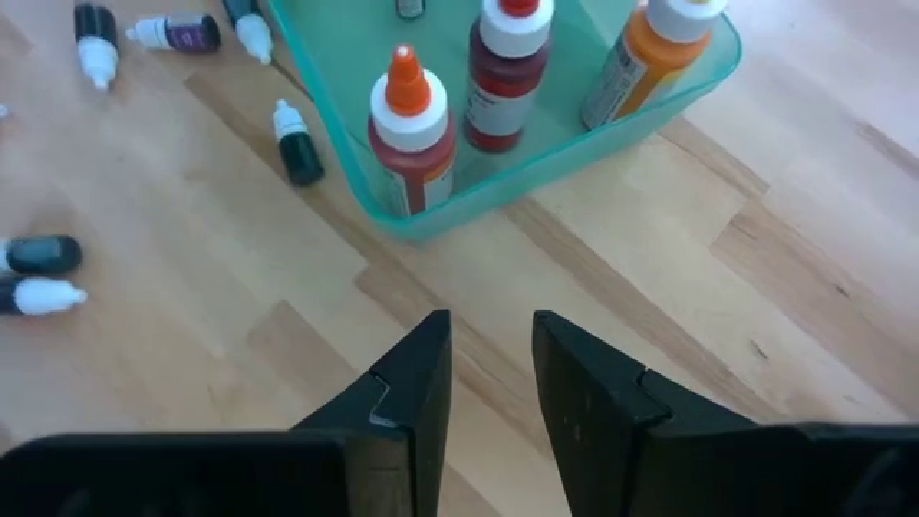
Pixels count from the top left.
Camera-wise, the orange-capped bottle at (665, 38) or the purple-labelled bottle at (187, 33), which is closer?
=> In the depth comparison of the orange-capped bottle at (665, 38) and the purple-labelled bottle at (187, 33), the closer one is the orange-capped bottle.
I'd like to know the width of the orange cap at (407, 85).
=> The estimated width of the orange cap at (407, 85) is 12 millimeters.
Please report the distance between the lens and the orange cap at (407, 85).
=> By my estimate, the orange cap at (407, 85) is 151 millimeters from the camera.
